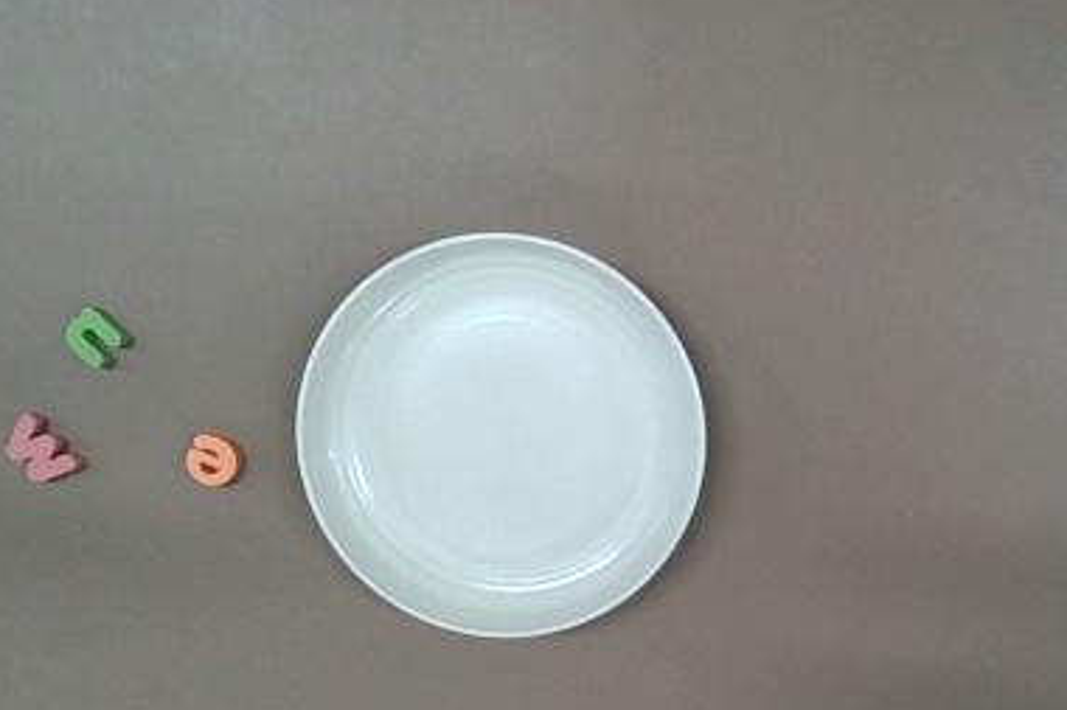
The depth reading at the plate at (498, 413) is 54.3 centimeters.
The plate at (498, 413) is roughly 19.6 centimeters across.
